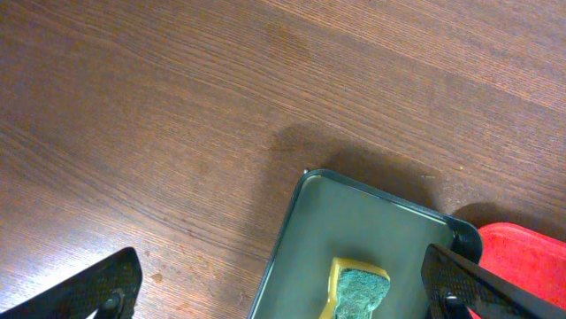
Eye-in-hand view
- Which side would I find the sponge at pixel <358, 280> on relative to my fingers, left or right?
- For the sponge at pixel <358, 280>, it's right.
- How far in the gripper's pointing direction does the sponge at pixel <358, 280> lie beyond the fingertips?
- 0.130 m ahead.
